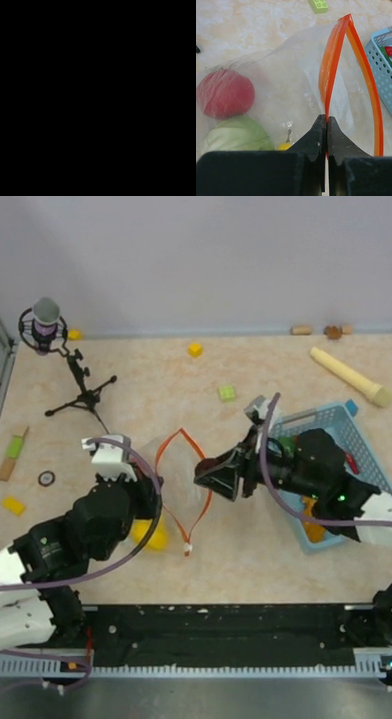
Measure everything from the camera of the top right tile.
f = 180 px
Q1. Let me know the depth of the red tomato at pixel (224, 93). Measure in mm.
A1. 272 millimetres

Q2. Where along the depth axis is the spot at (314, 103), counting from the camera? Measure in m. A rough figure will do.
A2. 0.37 metres

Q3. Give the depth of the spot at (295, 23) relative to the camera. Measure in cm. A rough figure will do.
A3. 43 centimetres

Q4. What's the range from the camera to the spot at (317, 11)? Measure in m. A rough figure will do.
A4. 0.44 metres

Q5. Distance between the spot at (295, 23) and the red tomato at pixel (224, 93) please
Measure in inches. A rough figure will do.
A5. 10 inches

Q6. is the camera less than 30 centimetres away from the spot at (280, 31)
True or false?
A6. false

